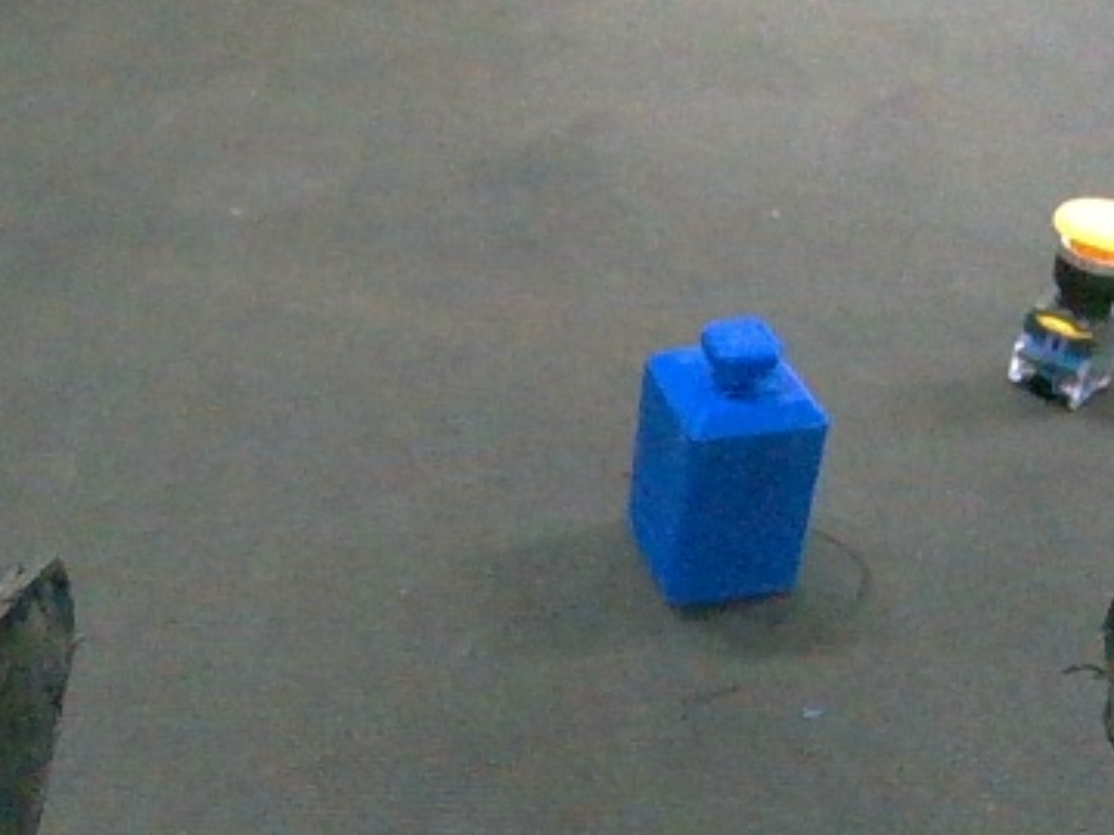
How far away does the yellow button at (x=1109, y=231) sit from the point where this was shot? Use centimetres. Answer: 47.7 centimetres
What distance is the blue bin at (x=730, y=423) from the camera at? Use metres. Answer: 0.378 metres
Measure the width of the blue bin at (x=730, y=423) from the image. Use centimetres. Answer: 5.8 centimetres
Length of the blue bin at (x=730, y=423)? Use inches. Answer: 3.7 inches
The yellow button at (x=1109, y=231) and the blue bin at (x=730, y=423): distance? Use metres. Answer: 0.204 metres
